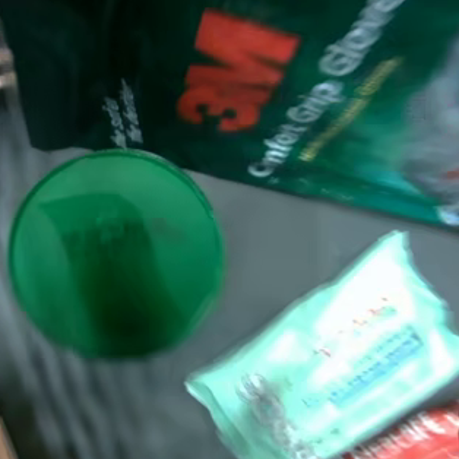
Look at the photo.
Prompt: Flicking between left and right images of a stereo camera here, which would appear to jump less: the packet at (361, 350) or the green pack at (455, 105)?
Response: the packet

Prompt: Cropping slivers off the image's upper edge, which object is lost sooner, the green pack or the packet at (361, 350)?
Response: the green pack

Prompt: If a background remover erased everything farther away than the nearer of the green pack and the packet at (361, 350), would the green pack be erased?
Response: no

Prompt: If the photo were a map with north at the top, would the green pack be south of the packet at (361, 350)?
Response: no

